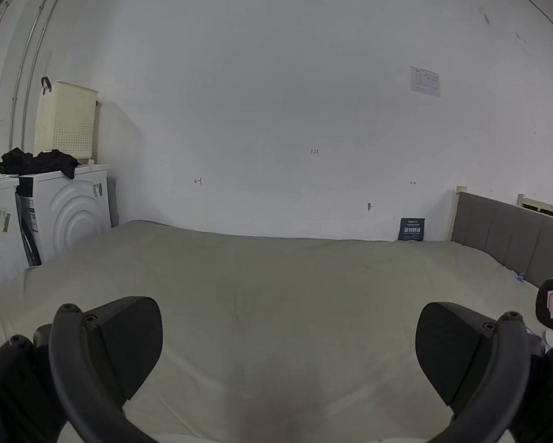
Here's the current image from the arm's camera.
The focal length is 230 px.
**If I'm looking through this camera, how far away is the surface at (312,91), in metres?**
1.059

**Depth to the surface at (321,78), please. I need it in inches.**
40.8

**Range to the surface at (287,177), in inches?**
46.8

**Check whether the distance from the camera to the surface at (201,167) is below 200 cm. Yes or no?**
yes

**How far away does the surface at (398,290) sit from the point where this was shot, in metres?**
0.684

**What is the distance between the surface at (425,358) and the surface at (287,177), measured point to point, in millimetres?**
1156

